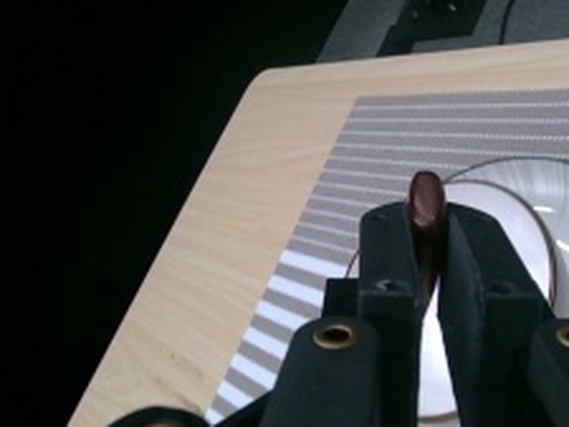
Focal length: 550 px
(1) So how far away from us is the point at x=400, y=46 in this picture (centimeters)? Number only.
Solution: 157.3
(2) distance camera the point at x=491, y=72
Use centimeters. Number only.
Solution: 38.6
(3) If I'm looking through this camera, how far away is the point at x=537, y=236 (centimeters)? Number only.
Solution: 22.0
(4) In this image, is the point at x=244, y=125 over 30 centimeters away from the camera?
Solution: yes
(5) Checking: how far is the point at x=514, y=39 from my camera right now (centimeters)? Number only.
Solution: 129.9
(6) Checking: how far is the point at x=514, y=39 from the point at x=304, y=274 (centimeters)? Number only.
Solution: 113.9
